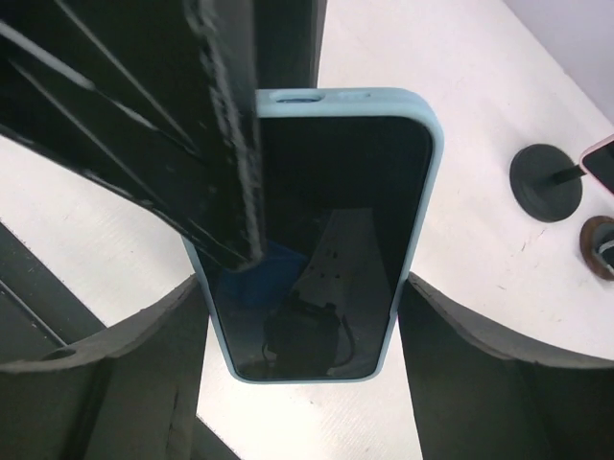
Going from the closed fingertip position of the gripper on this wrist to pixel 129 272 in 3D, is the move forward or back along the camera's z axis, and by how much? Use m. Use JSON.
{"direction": "forward", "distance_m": 0.213}

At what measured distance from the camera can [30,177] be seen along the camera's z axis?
356mm

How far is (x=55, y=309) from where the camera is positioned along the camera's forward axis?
34.1cm

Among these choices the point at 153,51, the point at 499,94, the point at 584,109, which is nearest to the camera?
the point at 153,51

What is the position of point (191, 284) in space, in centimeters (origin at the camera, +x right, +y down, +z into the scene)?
(-4.0, 1.7, 12.8)

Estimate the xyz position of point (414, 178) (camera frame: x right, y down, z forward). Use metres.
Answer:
(0.030, -0.016, 0.105)

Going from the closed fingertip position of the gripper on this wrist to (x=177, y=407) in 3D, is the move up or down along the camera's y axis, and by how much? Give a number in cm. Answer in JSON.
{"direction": "down", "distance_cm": 3.0}

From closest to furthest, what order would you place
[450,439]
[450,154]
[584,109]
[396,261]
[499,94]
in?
1. [450,439]
2. [396,261]
3. [450,154]
4. [499,94]
5. [584,109]

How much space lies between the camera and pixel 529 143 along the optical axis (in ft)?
1.734

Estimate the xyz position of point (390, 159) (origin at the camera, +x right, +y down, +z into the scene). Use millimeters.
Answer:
(22, -20, 101)

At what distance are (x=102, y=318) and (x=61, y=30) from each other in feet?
1.106

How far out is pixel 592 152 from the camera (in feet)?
1.283

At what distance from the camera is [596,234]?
51.7cm

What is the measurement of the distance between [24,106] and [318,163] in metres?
0.067

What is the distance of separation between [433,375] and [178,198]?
0.083 meters

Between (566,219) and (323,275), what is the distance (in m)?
0.529

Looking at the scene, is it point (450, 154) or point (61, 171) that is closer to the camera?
point (61, 171)

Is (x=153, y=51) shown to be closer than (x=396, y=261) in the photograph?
Yes

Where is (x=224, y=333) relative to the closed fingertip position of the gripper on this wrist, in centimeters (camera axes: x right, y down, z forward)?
(-3.3, 2.3, 0.5)

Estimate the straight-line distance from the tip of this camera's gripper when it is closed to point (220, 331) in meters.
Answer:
0.040

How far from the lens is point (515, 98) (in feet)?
1.765

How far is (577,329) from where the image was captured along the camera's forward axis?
1.609 ft

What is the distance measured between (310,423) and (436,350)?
0.323 metres

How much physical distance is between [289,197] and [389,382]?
0.359m

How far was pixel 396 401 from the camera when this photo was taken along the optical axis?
0.407 m

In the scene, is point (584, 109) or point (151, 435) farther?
point (584, 109)

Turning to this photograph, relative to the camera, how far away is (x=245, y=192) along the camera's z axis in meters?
0.090
